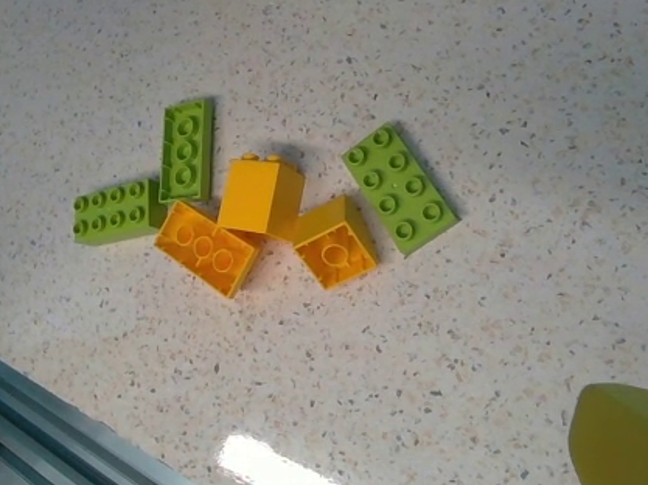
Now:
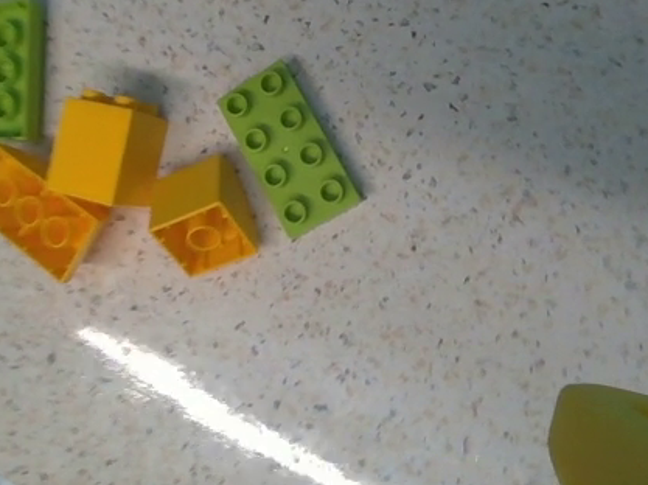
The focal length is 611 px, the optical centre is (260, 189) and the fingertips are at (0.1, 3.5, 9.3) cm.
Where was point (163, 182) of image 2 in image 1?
[303, 218]
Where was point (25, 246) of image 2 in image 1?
[200, 273]
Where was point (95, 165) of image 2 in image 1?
[252, 204]
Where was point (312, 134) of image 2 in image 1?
[414, 172]
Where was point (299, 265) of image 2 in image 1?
[410, 276]
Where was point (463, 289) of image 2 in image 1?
[547, 285]
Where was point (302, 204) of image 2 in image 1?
[409, 224]
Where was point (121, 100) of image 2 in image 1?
[271, 158]
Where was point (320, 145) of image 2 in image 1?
[421, 179]
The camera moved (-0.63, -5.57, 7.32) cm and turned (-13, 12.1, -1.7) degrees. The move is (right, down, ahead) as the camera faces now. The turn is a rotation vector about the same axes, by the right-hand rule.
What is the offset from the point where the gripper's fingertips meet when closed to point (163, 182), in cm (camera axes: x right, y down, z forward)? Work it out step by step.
Same point in image 1: (303, 218)
Lens distortion: small
Corrected for the turn = (303, 218) rotated by (13, -12.1, 1.7) degrees = (174, 77)
Shift in y = 77 - 182 = -105 px
Pixels from centre = 77 - 189 = -112 px
Depth = (focal length * move down - pixels from centre * move ahead) / shift = (611 * (-5.57) - (-112) * 7.32) / (-105) = (-3403.27 - (-819.84)) / (-105) = -2583.43 / (-105) = 24.6 cm
Right of the camera = (x - centre x) * depth / focal length = (163 - 260) * 24.6 / 611 = -3.9 cm
Down from the camera = (y - centre y) * depth / focal length = (182 - 189) * 24.6 / 611 = -0.3 cm
Offset = (right, down, depth) - fingertips = (-3.9, -0.3, 24.6) - (0.1, 3.5, 9.3) = (-4.0, -3.8, 15.3) cm
Between the fingers? no
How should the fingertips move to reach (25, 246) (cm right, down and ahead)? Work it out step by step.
Same point in image 1: (200, 273)
Lens distortion: small
Corrected for the turn = (200, 273) rotated by (13, -12.1, 1.7) degrees = (65, 130)
Shift in y = 130 - 246 = -116 px
Pixels from centre = 130 - 189 = -59 px
Depth = (focal length * move down - pixels from centre * move ahead) / shift = (611 * (-5.57) - (-59) * 7.32) / (-116) = (-3403.27 - (-431.88)) / (-116) = -2971.39 / (-116) = 25.6 cm
Right of the camera = (x - centre x) * depth / focal length = (25 - 260) * 25.6 / 611 = -9.8 cm
Down from the camera = (y - centre y) * depth / focal length = (246 - 189) * 25.6 / 611 = 2.4 cm
Offset = (right, down, depth) - fingertips = (-9.8, 2.4, 25.6) - (0.1, 3.5, 9.3) = (-9.9, -1.1, 16.3) cm
Between the fingers? no
